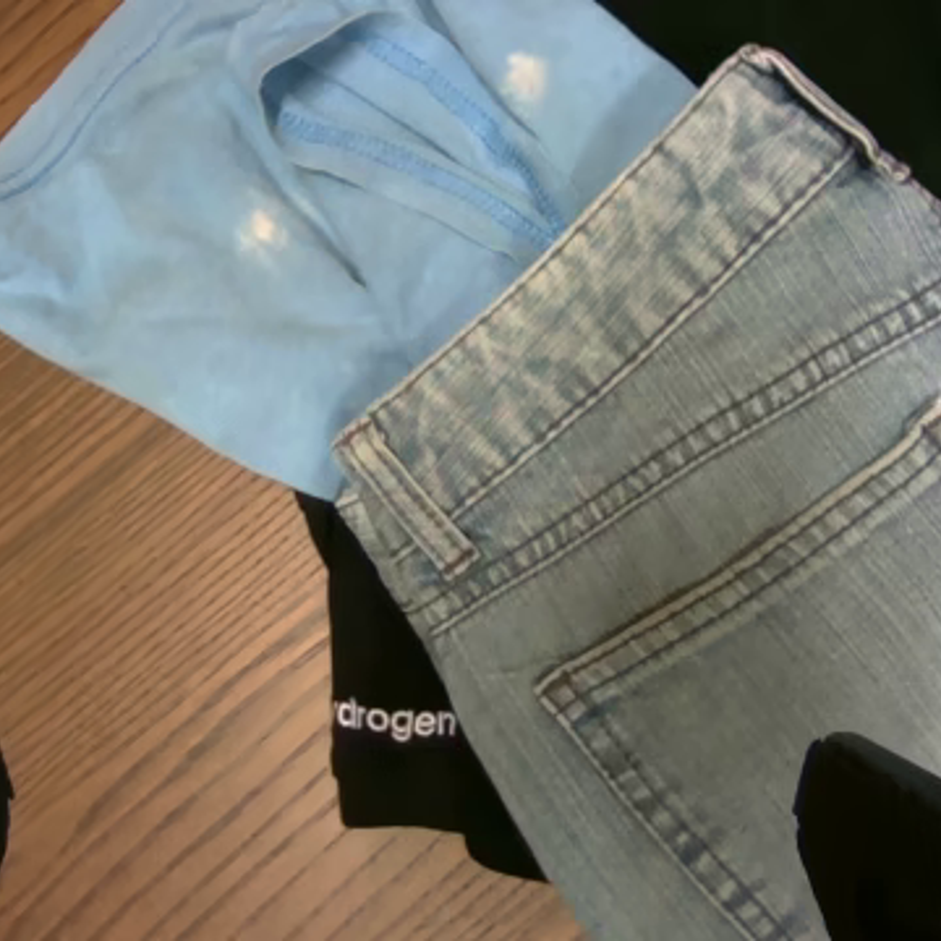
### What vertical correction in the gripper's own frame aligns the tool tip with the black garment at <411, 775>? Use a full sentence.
The gripper's vertical error to the black garment at <411, 775>, expressed in its own frame, is 4.8in down.

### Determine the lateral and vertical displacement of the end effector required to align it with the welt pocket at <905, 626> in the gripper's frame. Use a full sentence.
The alignment correction needed for the welt pocket at <905, 626> in the tool frame is 5.2in to the right and 2.3in down.

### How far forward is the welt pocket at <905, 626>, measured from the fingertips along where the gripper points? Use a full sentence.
Ignoring sideways offset, the welt pocket at <905, 626> is ahead of the fingertips along the approach axis by 4.4in.

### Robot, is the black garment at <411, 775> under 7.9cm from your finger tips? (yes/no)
No

